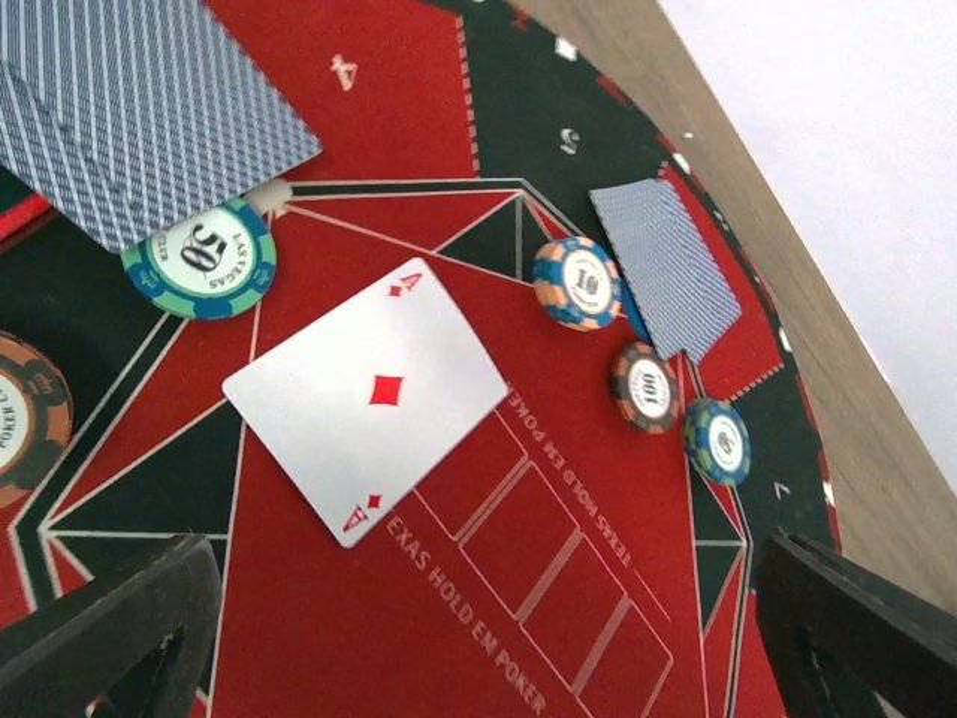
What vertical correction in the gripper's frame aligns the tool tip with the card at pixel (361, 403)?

down by 2.1 centimetres

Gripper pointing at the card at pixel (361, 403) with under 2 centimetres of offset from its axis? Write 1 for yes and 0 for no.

0

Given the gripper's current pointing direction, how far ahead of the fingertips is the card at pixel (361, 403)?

9.3 centimetres

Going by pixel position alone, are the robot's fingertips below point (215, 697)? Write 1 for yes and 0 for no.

0

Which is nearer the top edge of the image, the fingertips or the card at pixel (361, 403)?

the card at pixel (361, 403)

